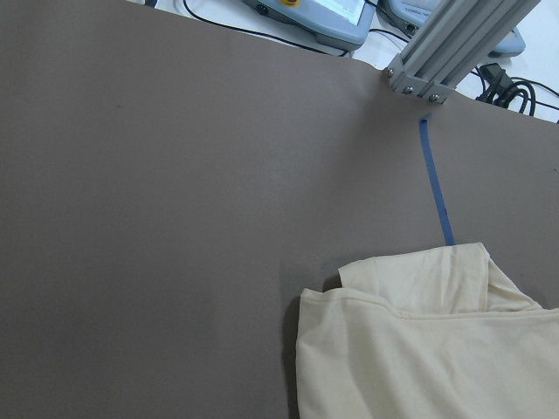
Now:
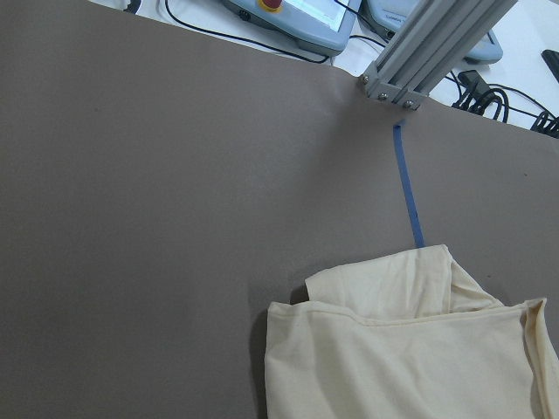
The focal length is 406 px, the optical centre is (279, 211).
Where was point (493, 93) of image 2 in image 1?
[517, 87]
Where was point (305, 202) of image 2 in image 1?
[333, 198]
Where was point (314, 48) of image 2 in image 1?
[333, 42]
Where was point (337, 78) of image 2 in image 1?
[361, 71]
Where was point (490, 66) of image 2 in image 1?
[511, 59]
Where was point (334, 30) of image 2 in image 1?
[354, 23]
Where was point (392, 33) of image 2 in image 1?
[412, 26]
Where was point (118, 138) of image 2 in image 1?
[143, 134]
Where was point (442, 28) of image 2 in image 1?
[473, 17]
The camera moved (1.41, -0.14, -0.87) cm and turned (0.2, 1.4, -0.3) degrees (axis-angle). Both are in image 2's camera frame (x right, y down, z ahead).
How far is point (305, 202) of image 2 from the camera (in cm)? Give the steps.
Same point in image 1: (333, 198)
Lens distortion: small
Corrected for the turn = (333, 198) rotated by (-0.2, -1.4, 0.3) degrees = (323, 200)
Shift in x = 323 − 305 = 18 px
Pixels from centre = 323 − 279 = 44 px
Depth = (focal length × move right − pixels from centre × move ahead) / shift = (406 × 1.41 − 44 × (-0.87)) / 18 = (572.46 − (-38.28)) / 18 = 610.74 / 18 = 33.9 cm
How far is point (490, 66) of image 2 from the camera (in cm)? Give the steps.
Same point in image 1: (511, 59)
Lens distortion: small
Corrected for the turn = (511, 59) rotated by (-0.2, -1.4, 0.3) degrees = (499, 64)
Shift in x = 499 − 490 = 9 px, too small to triangulate
Depth by eye ≈ 80.4 cm
